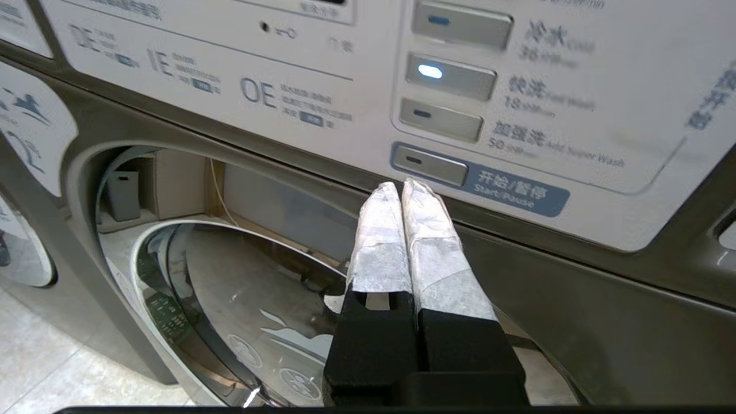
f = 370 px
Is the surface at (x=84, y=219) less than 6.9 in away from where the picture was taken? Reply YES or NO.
NO
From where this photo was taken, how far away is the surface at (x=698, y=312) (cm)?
about 13.8 cm
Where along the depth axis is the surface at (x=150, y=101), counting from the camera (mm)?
about 195 mm
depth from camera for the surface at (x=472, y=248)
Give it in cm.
about 16.5 cm
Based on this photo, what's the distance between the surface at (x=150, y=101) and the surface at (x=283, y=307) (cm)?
about 21.5 cm
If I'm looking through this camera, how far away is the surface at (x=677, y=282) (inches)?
about 5.3 in
